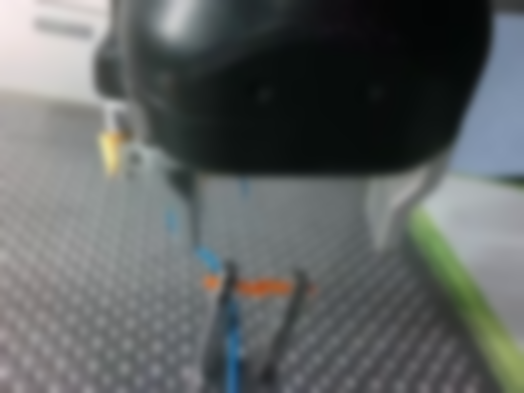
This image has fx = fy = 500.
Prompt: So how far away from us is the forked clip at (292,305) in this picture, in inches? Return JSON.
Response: {"answer_in": 6.7}

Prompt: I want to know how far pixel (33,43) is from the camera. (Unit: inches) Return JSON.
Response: {"answer_in": 40.3}

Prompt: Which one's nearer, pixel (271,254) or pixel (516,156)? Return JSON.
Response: {"answer": "pixel (271,254)"}

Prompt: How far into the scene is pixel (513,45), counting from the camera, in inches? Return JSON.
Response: {"answer_in": 45.1}

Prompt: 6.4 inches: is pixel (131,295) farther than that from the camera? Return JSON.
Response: {"answer": true}

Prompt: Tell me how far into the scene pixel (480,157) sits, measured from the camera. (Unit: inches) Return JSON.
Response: {"answer_in": 34.1}

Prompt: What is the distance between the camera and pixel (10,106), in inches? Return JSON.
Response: {"answer_in": 24.4}

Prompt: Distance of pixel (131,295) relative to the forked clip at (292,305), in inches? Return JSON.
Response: {"answer_in": 9.4}

